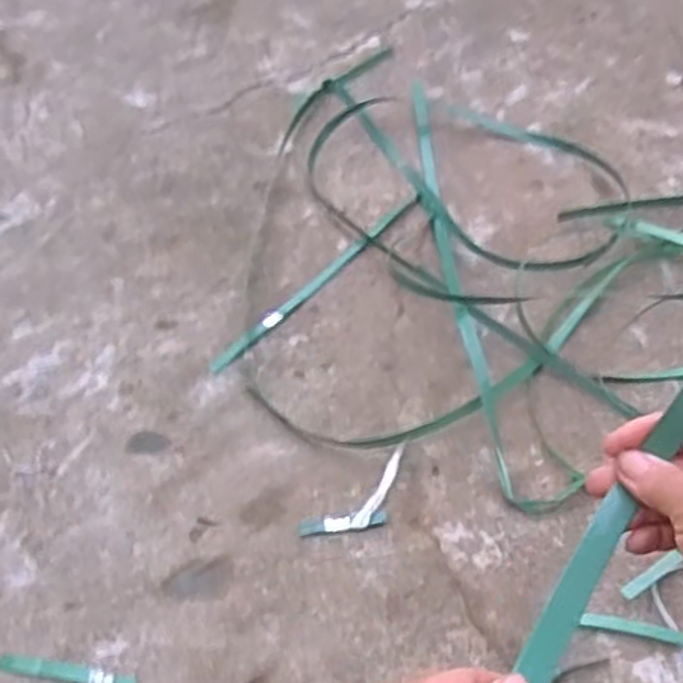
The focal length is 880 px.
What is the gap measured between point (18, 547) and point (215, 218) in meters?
0.553

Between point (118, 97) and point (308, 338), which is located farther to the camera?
point (118, 97)

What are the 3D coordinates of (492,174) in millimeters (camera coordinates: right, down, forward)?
(224, -241, 1316)

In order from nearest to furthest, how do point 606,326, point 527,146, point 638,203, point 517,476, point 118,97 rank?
point 517,476 → point 606,326 → point 638,203 → point 527,146 → point 118,97

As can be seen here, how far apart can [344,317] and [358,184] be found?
10.15 inches

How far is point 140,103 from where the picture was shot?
5.079ft

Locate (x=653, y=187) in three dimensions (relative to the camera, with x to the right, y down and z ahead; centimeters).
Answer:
(44.0, -21.7, 123.8)

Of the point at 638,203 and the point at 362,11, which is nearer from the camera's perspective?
the point at 638,203

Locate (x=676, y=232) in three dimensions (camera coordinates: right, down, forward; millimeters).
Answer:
(440, -144, 1145)

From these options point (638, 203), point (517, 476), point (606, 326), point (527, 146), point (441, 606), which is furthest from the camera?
point (527, 146)

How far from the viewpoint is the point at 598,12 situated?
155.0 cm

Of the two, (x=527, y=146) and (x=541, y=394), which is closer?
(x=541, y=394)

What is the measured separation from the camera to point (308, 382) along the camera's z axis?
1111 mm

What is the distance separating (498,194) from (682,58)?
431mm

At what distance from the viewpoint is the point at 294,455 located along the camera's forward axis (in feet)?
3.391

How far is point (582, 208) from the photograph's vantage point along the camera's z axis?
1240mm

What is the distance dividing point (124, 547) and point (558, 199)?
2.457 feet

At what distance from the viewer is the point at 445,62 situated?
1519 mm

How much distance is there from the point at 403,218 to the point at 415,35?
0.476m

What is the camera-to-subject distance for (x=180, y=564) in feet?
3.133

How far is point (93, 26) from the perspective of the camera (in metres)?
1.707

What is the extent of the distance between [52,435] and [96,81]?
74.2 cm

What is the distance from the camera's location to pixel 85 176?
142.7cm
